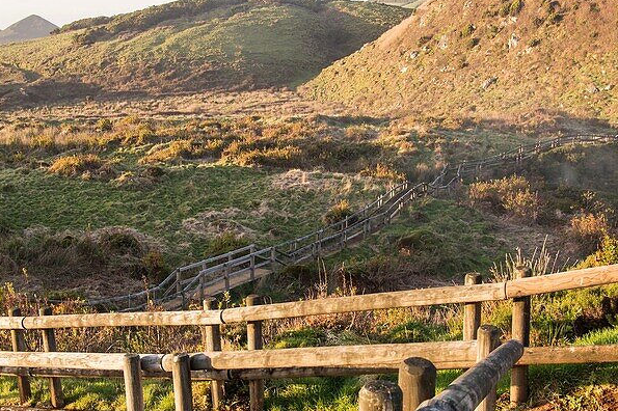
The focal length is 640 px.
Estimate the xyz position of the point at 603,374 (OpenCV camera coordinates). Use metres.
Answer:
(2.54, 1.45, 5.42)

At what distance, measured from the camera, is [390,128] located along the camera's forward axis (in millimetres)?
39077

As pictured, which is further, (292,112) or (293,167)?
(292,112)

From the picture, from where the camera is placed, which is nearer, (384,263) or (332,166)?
(384,263)

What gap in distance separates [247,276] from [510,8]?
50392 millimetres

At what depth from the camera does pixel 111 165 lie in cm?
2773

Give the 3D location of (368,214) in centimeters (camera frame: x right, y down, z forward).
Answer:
(222, 34, 2369)

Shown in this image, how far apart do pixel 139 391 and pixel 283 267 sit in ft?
48.0

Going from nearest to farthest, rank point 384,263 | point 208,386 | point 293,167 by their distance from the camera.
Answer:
point 208,386 < point 384,263 < point 293,167

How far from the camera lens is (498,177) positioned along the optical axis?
30047mm

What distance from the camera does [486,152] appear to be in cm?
3382

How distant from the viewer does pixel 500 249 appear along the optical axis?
848 inches

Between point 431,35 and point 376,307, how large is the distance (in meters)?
62.7

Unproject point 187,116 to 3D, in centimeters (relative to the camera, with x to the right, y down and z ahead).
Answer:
(-877, -641, 4635)

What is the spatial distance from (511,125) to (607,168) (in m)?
11.4

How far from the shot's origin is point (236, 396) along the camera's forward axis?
267 inches

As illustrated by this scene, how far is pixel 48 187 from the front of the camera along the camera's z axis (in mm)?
25294

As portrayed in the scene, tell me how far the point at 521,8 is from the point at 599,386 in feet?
197

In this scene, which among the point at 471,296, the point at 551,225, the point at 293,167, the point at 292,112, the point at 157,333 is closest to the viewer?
the point at 471,296

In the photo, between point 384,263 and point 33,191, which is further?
point 33,191

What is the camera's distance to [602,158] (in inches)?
1276

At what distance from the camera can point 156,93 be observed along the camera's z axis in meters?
63.7

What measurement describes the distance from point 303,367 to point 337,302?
787 mm
